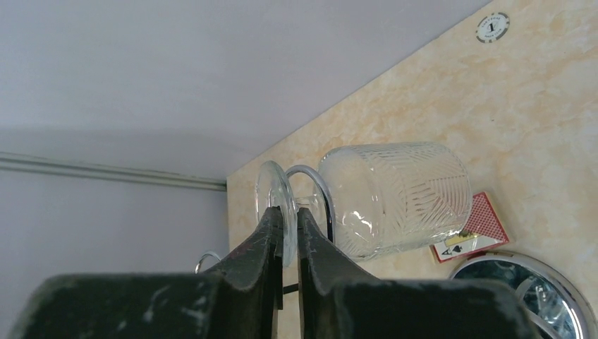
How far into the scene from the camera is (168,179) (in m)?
0.874

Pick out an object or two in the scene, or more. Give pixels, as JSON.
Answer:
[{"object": "wine glass", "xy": [395, 194]}]

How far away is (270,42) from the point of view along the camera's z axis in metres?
0.456

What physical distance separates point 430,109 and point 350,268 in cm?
44.7

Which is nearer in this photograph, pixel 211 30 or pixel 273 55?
pixel 211 30

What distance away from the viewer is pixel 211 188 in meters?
0.962

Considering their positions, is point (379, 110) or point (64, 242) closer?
point (379, 110)

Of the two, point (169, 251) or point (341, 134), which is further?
point (169, 251)

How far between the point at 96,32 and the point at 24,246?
52.7 centimetres

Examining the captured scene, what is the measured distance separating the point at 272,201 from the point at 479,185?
1.151 feet

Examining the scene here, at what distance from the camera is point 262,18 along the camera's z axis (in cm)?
41.4

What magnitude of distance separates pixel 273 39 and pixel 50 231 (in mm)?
658

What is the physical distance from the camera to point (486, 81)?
409mm

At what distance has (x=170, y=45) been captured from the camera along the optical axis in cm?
43.9

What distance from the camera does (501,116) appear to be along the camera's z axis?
0.390 m

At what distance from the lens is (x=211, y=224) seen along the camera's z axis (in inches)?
36.66

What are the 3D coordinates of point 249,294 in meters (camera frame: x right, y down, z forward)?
(-0.008, 0.021, 0.052)

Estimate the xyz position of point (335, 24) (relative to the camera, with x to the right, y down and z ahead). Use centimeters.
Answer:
(5.2, -21.2, 43.8)
